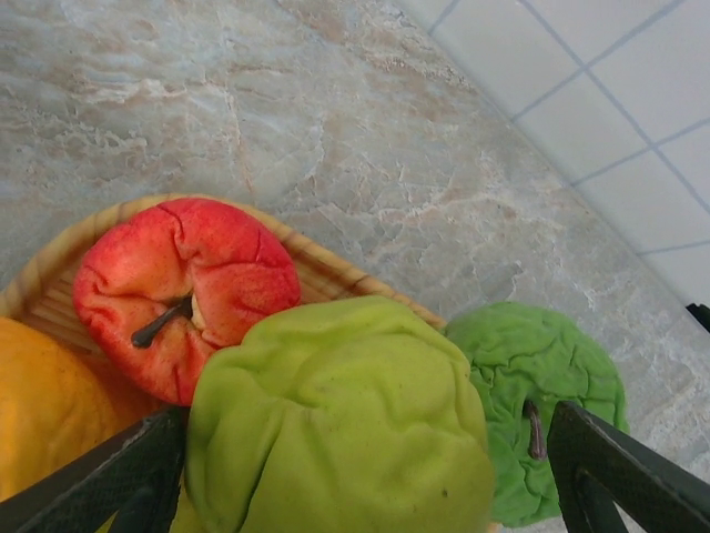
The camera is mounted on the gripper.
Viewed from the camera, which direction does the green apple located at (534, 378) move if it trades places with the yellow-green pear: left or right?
left
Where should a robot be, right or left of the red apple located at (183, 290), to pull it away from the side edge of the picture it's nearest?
right
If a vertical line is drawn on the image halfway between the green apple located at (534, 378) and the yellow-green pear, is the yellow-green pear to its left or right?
left
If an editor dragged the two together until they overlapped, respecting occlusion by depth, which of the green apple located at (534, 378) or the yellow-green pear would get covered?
the green apple
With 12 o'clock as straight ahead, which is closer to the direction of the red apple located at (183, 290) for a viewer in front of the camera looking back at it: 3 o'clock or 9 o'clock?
3 o'clock
